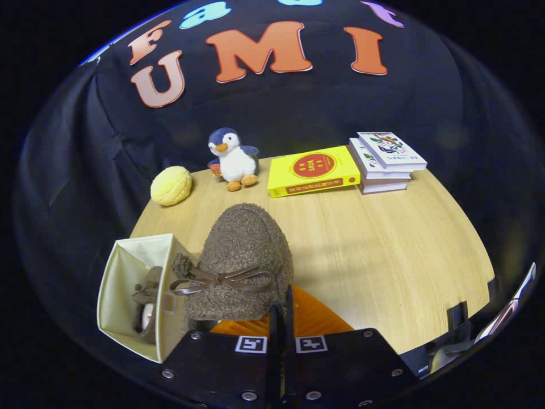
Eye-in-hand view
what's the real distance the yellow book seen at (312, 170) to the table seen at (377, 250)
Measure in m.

0.311 metres

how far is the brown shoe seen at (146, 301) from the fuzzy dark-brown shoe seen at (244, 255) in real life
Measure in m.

0.361 metres

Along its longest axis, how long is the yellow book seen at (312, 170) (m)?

0.268 metres

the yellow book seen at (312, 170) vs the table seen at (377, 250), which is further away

The yellow book

